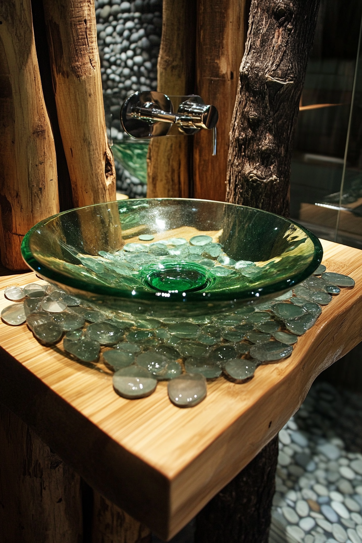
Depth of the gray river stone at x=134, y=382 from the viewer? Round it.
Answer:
That's 87 centimetres.
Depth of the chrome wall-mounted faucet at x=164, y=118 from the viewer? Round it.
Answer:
That's 121 centimetres.
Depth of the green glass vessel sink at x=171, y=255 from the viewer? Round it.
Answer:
That's 116 centimetres.
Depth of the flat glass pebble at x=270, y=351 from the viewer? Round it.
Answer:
That's 93 centimetres.
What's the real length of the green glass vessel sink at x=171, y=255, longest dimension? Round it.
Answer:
46 centimetres or so.
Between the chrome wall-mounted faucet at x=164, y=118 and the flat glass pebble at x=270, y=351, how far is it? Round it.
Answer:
Best guess: 48 centimetres.
